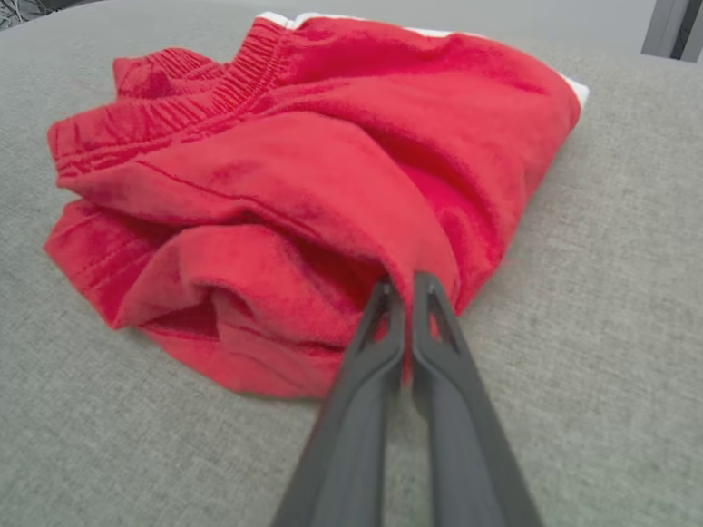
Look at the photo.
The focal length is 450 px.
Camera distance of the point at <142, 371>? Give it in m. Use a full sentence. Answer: The distance between the lens and the point at <142, 371> is 0.14 meters.
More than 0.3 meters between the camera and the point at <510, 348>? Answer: nope
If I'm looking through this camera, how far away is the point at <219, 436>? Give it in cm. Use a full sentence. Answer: The camera sees the point at <219, 436> at a depth of 12 centimeters.
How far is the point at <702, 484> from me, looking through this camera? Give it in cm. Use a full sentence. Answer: The point at <702, 484> lies at roughly 9 centimeters from the camera.
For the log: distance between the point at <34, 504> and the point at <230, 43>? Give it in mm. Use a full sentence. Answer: The vector from the point at <34, 504> to the point at <230, 43> has a length of 293 millimeters.
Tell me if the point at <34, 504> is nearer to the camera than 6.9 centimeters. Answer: nope
